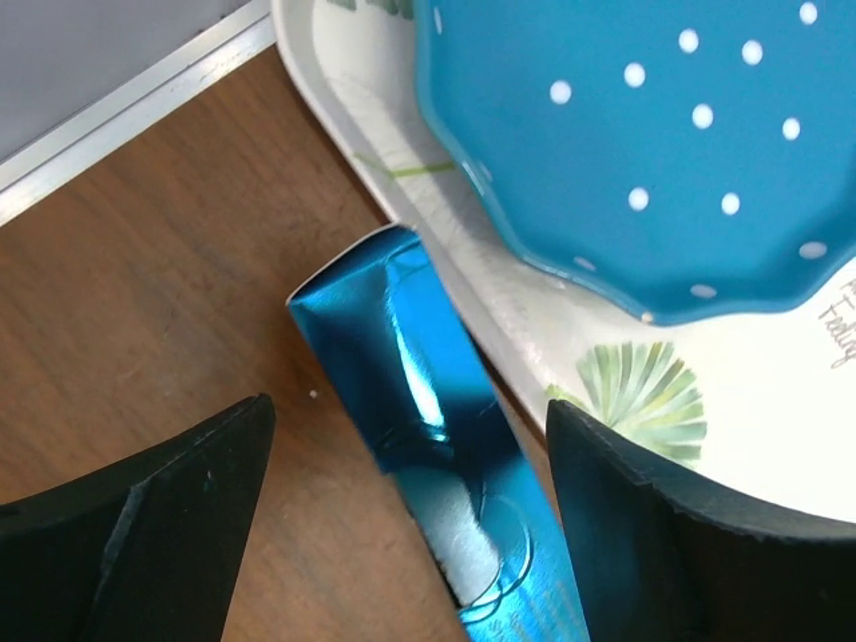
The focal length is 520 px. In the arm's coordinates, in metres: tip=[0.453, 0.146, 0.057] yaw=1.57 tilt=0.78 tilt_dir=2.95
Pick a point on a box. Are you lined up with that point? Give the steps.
Box: pixel (440, 510)
Where the gripper would land if it went straight down: (407, 411)
Offset right in the image ≈ 0.009 m
Offset up in the image ≈ -0.026 m
Image right, in the arm's axes = (cos(yaw), sin(yaw)) = (cos(1.57), sin(1.57)) = (0.001, 1.000)
Image up, in the arm's axes = (-sin(yaw), cos(yaw)) = (-1.000, 0.001)
Move = offset right × image right + offset up × image up = 0.009 × (0.001, 1.000) + (-0.026) × (-1.000, 0.001) = (0.026, 0.009) m
New position = tip + move = (0.453, 0.146) + (0.026, 0.009) = (0.479, 0.155) m
Length of the move = √(0.026² + 0.009²) = 0.028 m
Lined up (within 0.02 m)? 0.028 ≥ 0.02, so no
